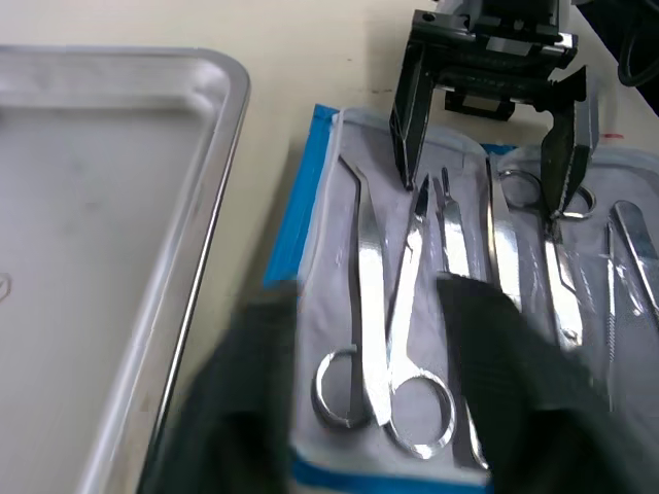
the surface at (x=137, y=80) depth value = 247mm
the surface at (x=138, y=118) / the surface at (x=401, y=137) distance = 161mm
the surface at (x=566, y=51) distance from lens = 181mm
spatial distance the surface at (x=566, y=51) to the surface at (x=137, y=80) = 236mm
